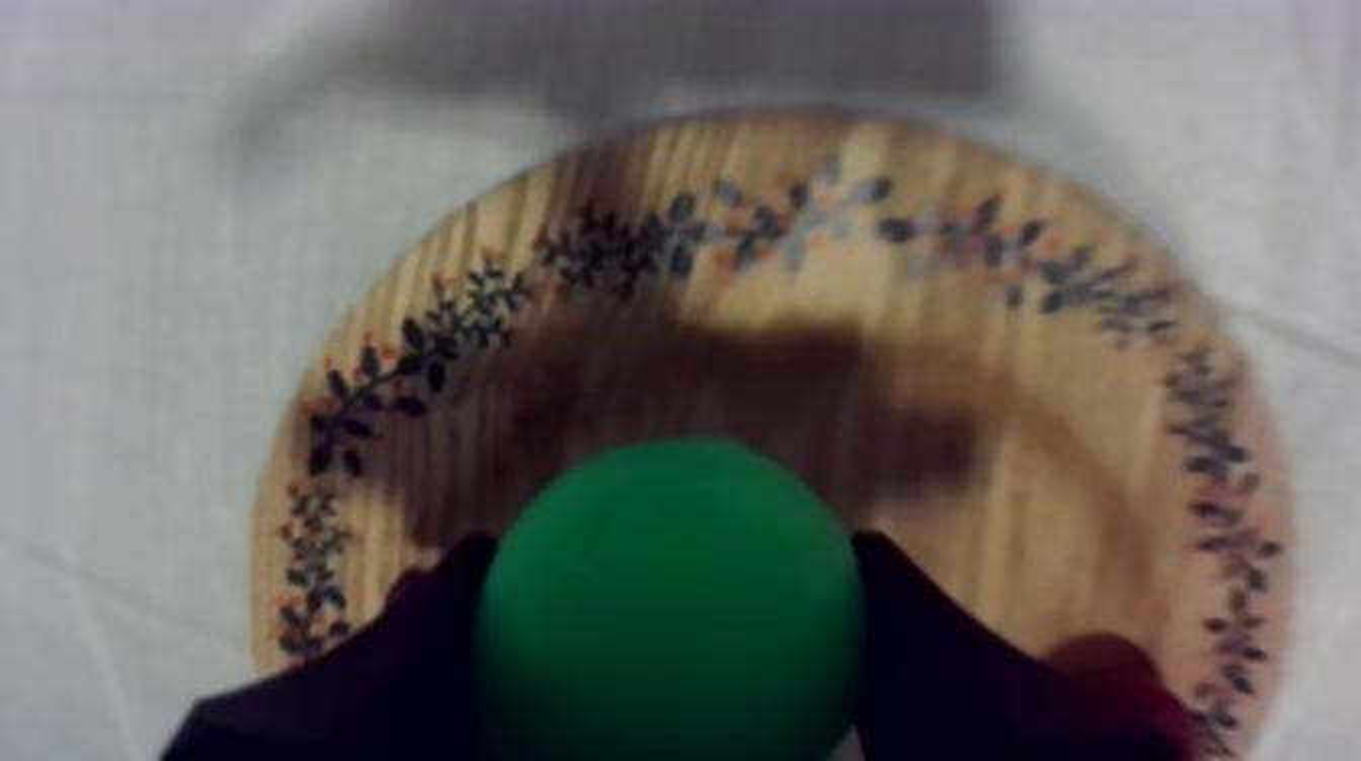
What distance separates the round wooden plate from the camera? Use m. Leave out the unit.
0.175
